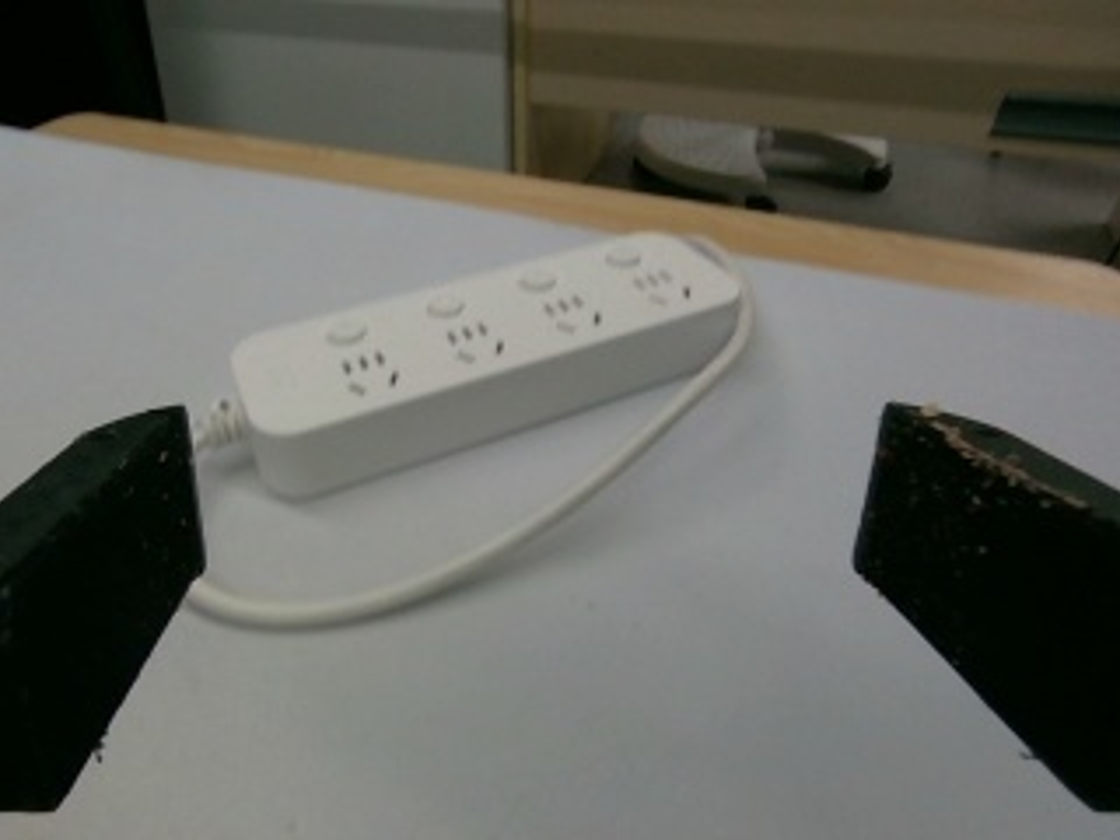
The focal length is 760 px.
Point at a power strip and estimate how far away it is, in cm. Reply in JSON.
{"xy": [386, 383], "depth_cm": 27.6}
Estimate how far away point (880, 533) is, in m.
0.09
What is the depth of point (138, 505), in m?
0.08
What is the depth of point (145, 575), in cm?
8.4
